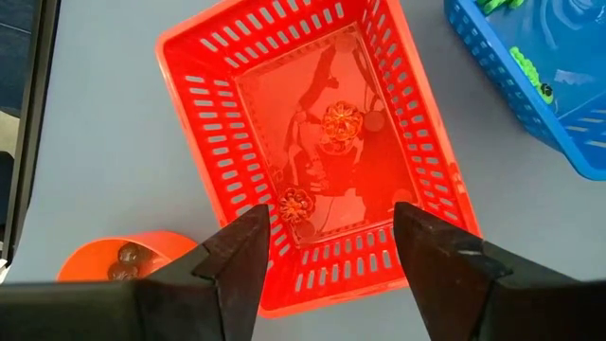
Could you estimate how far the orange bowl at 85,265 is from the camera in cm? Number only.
20.9
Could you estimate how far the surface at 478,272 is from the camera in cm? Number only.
6.2
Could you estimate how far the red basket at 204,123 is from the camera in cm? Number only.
16.5
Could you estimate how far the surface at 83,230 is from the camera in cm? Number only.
24.9
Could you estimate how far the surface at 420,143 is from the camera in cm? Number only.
15.2
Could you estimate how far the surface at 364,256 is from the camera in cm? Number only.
17.0
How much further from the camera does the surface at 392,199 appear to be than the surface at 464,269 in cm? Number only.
12.3
